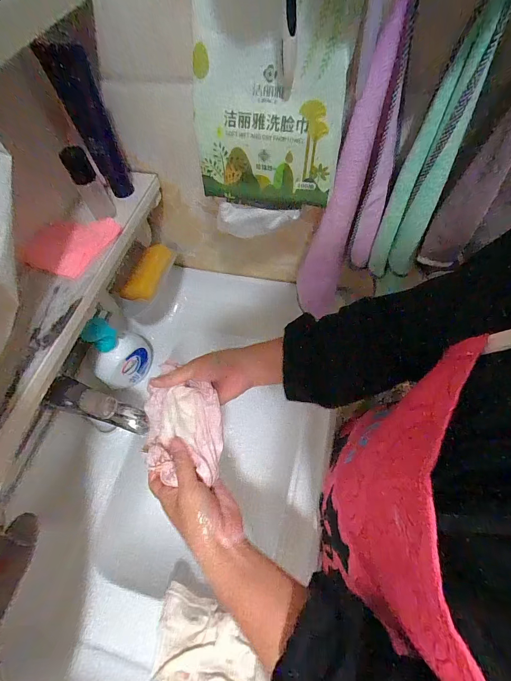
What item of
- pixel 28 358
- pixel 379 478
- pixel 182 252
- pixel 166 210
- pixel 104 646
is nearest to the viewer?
pixel 379 478

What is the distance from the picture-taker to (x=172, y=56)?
0.368 metres

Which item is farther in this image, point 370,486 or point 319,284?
point 319,284

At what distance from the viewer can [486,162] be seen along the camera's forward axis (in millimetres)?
315

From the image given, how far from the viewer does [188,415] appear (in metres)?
0.392

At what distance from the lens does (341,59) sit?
276 millimetres

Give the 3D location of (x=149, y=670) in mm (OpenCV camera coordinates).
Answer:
(-142, 443, 418)

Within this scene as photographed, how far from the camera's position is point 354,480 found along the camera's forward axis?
323mm

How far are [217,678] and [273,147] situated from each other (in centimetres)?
64.8

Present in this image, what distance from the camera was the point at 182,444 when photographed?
1.191 ft

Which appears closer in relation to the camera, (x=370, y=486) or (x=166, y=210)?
(x=370, y=486)

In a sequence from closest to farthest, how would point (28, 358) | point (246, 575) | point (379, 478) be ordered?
point (379, 478)
point (246, 575)
point (28, 358)

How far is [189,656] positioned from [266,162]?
63.1cm

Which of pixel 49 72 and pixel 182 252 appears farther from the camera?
pixel 182 252

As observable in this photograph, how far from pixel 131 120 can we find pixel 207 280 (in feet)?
1.063

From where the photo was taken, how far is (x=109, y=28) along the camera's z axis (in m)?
0.366

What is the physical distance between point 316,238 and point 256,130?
0.170 metres

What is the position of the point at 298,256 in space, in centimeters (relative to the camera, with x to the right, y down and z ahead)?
(8.2, -16.0, 59.2)

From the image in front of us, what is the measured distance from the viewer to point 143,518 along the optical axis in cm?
55.7

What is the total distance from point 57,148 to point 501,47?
1.613 feet

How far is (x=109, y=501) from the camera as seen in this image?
541mm

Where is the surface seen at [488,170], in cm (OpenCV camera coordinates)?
(23.7, -17.3, 31.7)

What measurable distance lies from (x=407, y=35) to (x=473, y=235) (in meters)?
0.201
